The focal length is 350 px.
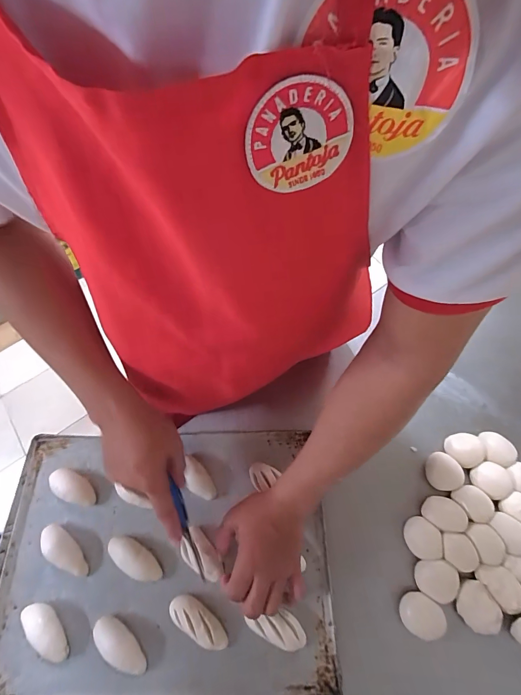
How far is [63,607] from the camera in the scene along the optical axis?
473 mm

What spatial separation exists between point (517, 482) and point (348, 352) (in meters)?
0.310

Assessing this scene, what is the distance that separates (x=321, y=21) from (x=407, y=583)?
24.15 inches

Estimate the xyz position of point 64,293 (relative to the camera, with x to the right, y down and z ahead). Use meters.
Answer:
(-0.223, -0.061, 0.395)

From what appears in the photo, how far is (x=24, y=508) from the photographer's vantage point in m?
0.521

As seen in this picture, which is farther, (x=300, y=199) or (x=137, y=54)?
(x=300, y=199)

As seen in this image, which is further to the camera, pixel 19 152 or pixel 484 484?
pixel 484 484

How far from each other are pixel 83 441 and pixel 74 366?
22.5 centimetres

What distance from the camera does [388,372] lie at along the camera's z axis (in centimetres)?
33.4

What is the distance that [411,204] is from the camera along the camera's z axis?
8.03 inches

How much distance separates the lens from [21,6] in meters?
0.139

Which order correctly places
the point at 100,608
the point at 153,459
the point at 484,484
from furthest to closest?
the point at 484,484 > the point at 100,608 > the point at 153,459

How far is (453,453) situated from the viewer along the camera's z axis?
535mm

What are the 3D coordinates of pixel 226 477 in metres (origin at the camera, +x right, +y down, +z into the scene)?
(-0.053, 0.204, 0.544)

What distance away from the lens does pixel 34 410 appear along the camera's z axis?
4.891ft

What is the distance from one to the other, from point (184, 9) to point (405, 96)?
0.311 feet

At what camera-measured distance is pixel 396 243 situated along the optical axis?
25.3cm

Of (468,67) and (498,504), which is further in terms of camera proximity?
(498,504)

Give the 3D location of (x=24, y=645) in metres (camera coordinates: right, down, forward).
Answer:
(-0.310, 0.390, 0.456)

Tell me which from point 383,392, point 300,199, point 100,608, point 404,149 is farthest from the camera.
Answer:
point 100,608

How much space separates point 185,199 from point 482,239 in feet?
0.555

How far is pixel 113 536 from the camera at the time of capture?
505 millimetres

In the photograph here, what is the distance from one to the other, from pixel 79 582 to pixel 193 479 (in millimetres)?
199
